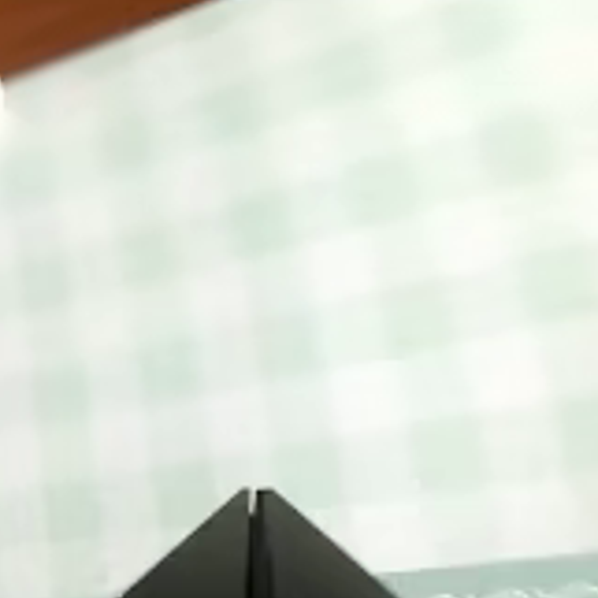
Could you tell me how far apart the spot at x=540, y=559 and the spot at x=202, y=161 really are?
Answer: around 30.6cm
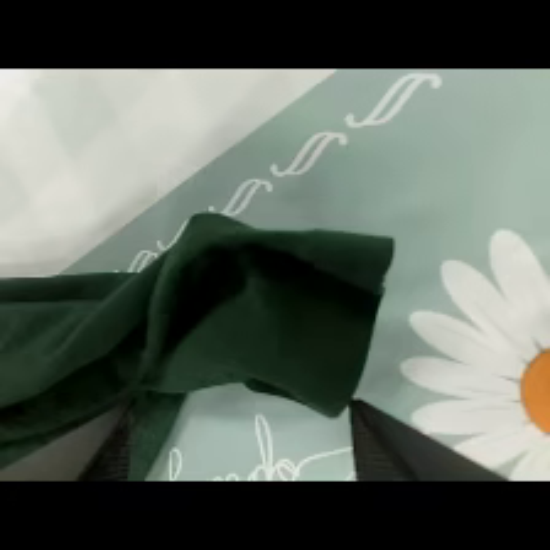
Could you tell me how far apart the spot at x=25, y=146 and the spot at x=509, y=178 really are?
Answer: around 22.8cm
